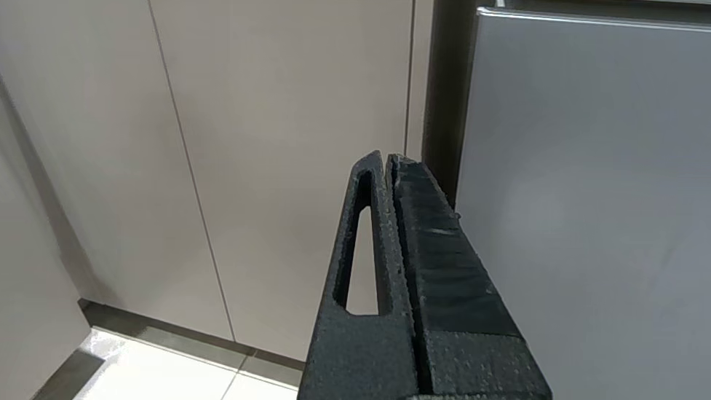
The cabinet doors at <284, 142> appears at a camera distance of 59.8 cm.
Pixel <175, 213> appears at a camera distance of 74.2 cm.
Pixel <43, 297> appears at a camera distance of 81.1 cm.
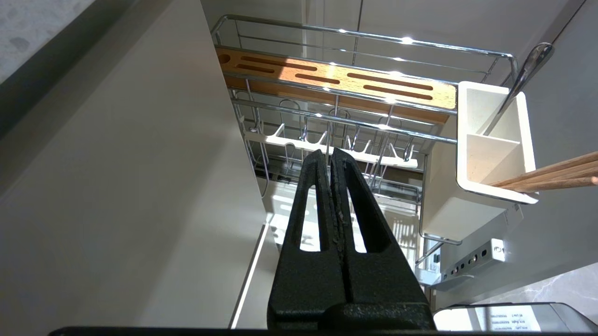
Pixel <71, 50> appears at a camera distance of 10.8 cm.
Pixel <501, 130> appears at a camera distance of 39.5 cm.
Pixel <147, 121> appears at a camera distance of 15.6 cm.
